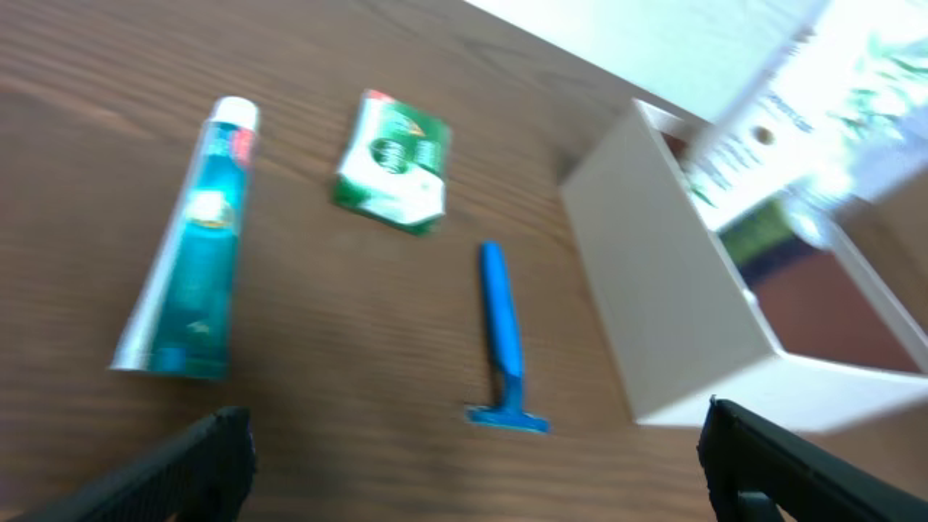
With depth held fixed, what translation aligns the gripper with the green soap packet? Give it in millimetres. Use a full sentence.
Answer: The lateral and vertical move bringing the gripper in line with the green soap packet is 41 millimeters to the left and 5 millimeters up.
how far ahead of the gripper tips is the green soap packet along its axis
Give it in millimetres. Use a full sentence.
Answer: Measured along the approach axis, the fingertips are short of the green soap packet by 181 millimeters.
